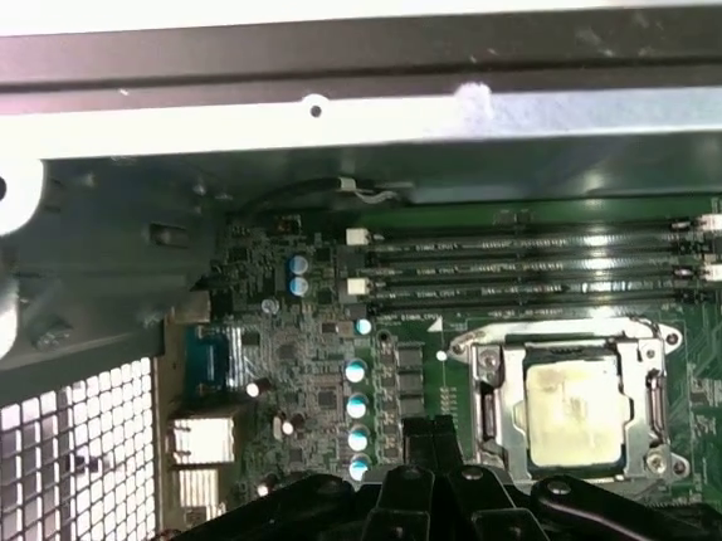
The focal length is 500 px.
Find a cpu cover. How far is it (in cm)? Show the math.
Pixel: (554, 342)
Endpoints: (472, 406), (665, 397)
Size in the image = √((665 - 472)² + (406 - 397)²) = 193 px
Real size ≈ 8.2 cm
Depth = focal length · real size / size in the image = 500 · 8.2 / 193 = 21.2 cm
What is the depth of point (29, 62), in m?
0.073
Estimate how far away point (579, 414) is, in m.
0.209
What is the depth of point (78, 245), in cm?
10.4
